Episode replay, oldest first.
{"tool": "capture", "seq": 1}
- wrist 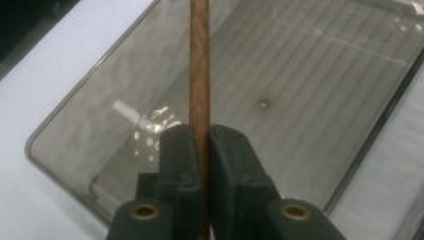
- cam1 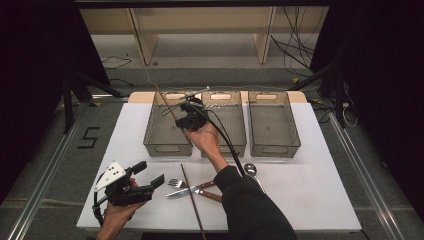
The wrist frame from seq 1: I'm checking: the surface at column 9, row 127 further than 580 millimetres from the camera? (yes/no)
No.

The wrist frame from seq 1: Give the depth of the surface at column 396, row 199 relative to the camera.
224 millimetres.

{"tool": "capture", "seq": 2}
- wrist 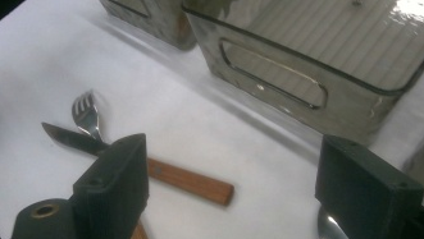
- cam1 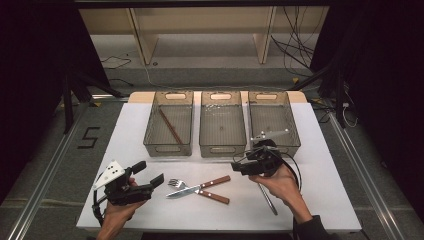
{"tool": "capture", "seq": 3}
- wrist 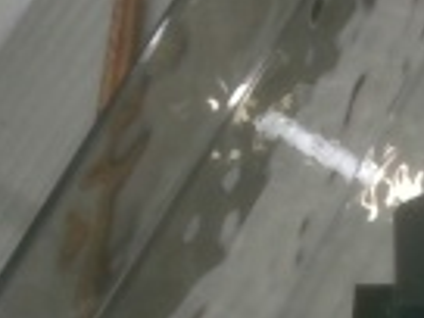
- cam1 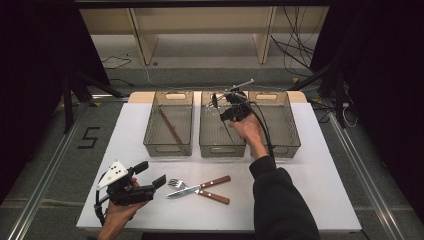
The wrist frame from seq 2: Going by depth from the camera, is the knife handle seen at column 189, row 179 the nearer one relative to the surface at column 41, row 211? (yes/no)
No.

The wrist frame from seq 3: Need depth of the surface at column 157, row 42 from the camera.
188 millimetres.

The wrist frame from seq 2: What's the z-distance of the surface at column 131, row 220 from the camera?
76 millimetres.

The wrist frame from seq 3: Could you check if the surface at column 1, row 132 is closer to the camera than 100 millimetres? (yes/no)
No.

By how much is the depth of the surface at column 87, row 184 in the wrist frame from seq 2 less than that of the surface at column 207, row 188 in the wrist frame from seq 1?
22 millimetres.

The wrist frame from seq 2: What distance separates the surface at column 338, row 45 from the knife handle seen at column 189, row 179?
171 millimetres.

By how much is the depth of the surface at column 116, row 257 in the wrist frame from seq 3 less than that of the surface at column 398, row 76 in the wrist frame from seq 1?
55 millimetres.

